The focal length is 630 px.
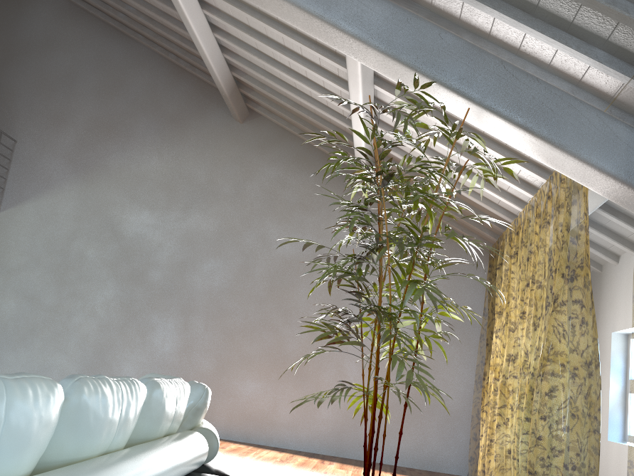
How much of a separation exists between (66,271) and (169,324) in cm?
162

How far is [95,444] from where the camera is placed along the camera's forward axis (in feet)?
4.26

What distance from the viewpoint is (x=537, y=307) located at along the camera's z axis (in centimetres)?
1895

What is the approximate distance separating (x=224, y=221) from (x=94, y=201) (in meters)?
1.83

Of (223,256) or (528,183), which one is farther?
(223,256)

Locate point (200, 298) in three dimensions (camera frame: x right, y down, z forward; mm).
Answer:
(-1499, 775, 8028)

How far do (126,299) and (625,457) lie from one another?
19.3 ft

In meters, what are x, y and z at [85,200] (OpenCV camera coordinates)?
(-3.14, -0.51, 8.49)

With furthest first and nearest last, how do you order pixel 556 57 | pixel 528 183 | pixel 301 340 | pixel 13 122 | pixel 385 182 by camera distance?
pixel 13 122, pixel 301 340, pixel 528 183, pixel 556 57, pixel 385 182

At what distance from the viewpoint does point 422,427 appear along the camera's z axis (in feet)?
24.4

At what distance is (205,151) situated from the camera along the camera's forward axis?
27.9 feet

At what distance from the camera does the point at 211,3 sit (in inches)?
242

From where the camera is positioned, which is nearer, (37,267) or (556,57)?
(556,57)

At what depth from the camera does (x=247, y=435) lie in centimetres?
758

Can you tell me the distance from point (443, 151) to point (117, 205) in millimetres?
4600

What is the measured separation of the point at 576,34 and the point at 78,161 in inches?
274

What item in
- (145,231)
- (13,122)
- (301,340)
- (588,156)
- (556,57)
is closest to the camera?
(588,156)

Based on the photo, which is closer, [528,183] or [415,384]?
[415,384]

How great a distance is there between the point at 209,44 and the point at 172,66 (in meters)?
2.34

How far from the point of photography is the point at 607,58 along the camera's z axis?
346 cm

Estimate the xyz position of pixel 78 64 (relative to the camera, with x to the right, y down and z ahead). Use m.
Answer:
(-3.41, -2.48, 8.99)

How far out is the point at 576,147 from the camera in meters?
3.41

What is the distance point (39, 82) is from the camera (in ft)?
29.5
